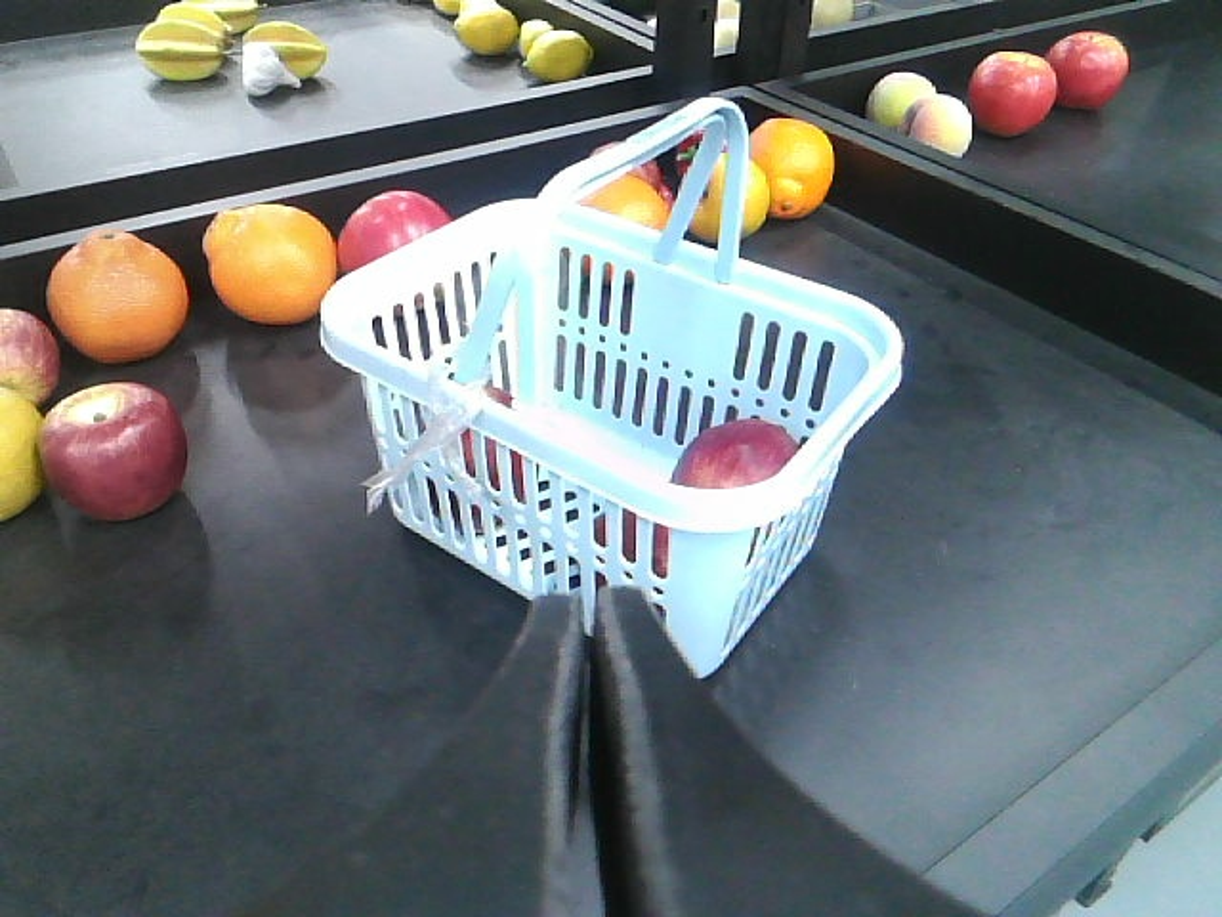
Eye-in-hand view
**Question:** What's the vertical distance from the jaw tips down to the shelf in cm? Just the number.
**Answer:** 31.1

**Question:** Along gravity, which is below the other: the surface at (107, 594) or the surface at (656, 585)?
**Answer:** surface at (107, 594)

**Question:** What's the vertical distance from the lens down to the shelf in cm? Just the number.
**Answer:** 40.8

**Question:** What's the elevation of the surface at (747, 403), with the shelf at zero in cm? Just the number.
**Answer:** 7.6

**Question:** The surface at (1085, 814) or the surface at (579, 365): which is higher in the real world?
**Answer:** surface at (1085, 814)

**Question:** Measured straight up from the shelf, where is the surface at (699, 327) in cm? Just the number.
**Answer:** 11.2

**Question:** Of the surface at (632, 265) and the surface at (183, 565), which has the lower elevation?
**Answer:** surface at (183, 565)

